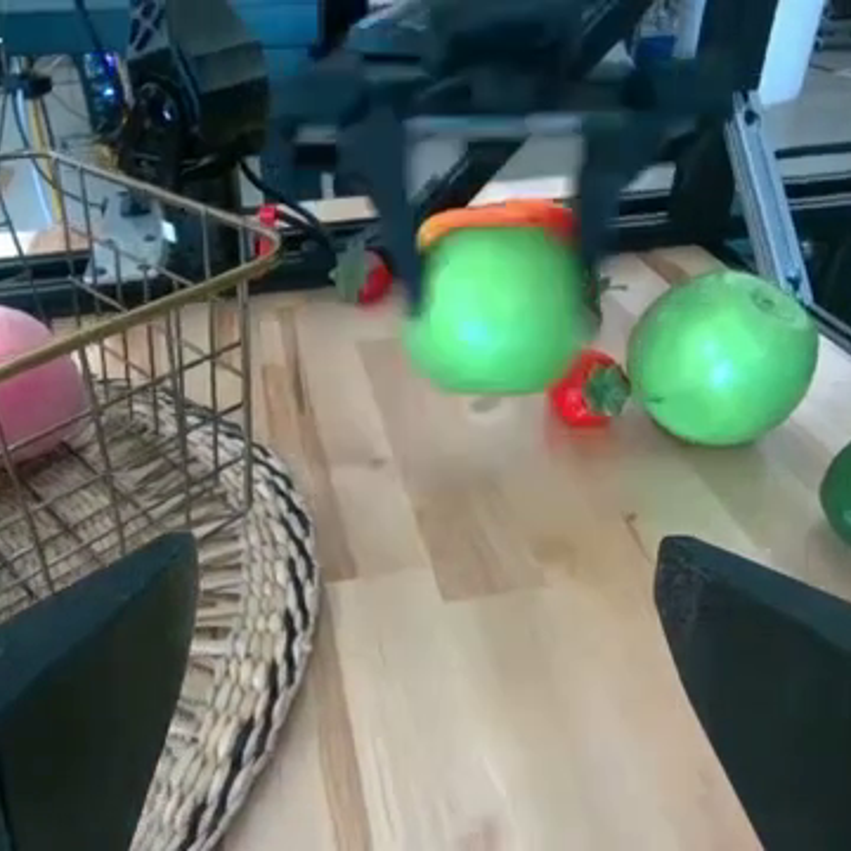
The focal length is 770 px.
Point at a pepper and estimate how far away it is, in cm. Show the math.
Location: (587, 393)
Edge pixels: (562, 420), (617, 365)
Span in pixels = sqrt((617 - 562)^2 + (420 - 365)^2) = 78 px
Physical span: about 3.8 cm
Depth = focal length * physical span / span in pixels = 770 * 3.8 / 78 = 37.5 cm
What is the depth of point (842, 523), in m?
0.301
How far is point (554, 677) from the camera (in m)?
0.273
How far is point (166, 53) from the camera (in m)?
0.443
